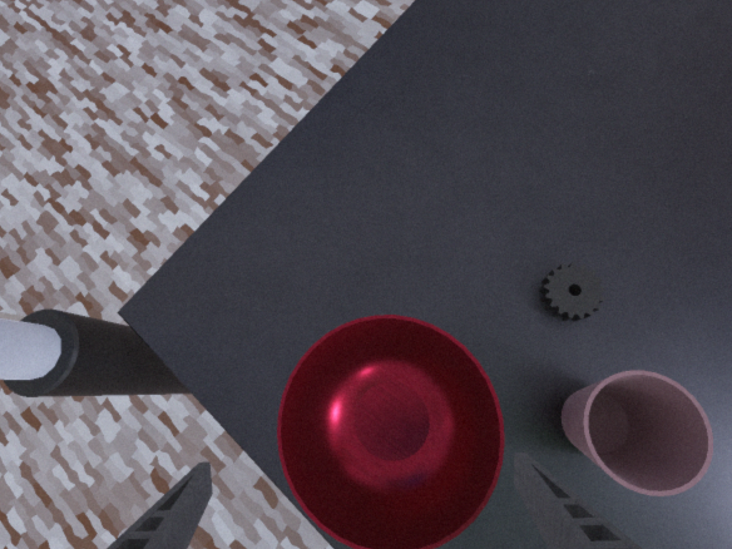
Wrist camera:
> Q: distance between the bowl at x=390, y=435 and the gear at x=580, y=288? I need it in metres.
0.22 m
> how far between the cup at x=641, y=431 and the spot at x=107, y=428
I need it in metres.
1.35 m
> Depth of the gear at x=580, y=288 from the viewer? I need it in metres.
0.37 m
